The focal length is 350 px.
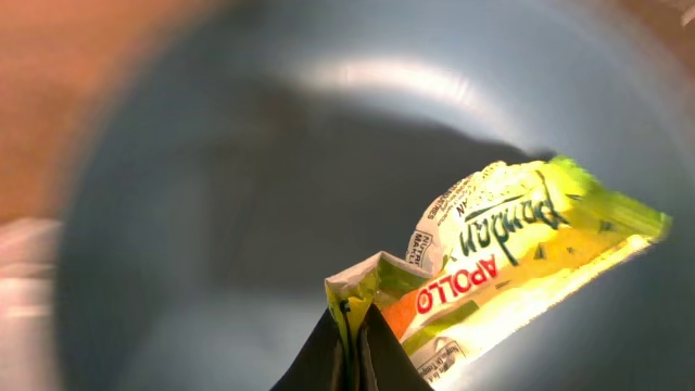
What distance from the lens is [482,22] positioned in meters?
0.131

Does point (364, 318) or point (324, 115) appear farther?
point (324, 115)

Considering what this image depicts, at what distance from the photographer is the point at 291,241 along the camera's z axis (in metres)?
0.135

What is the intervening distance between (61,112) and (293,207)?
0.101 m

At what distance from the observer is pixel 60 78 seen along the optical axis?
141 millimetres

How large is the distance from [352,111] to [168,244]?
8.8cm

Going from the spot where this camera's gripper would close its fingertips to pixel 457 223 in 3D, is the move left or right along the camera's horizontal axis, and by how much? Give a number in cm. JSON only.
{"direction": "right", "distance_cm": 3.8}

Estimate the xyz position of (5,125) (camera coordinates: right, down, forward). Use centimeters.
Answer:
(-13.6, -2.8, 13.8)

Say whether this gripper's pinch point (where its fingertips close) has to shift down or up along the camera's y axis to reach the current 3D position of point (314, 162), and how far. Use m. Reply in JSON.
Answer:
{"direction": "up", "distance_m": 0.047}

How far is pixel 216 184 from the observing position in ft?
0.449

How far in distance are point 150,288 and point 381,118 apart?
109 millimetres

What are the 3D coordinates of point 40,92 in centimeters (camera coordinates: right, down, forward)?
(-12.5, -4.2, 14.0)

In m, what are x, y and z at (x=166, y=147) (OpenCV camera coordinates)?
(-0.071, -0.019, 0.137)

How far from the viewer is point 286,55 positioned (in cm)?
13.9

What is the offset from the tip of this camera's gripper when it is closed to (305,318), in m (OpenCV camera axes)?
(-0.016, 0.012, 0.037)

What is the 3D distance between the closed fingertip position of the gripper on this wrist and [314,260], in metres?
0.042

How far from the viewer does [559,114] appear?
134mm

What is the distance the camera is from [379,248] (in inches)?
5.33

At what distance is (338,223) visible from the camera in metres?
0.136

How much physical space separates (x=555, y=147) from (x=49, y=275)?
0.199 m

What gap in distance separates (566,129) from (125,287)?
0.575ft

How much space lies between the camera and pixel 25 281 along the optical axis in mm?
130

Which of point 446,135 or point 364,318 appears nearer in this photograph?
point 364,318

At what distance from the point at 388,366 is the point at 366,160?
0.295 ft
